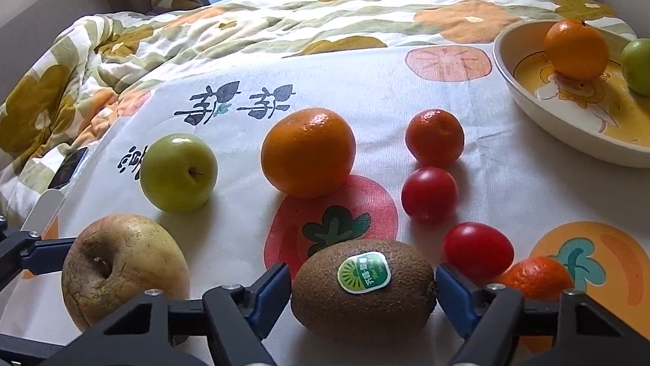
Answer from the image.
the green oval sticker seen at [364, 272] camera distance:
13.9 cm
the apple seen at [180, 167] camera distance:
20.0 cm
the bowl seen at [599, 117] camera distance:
22.7 cm
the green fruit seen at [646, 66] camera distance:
21.4 cm
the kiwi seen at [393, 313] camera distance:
13.2 cm
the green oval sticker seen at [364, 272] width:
2.1 cm
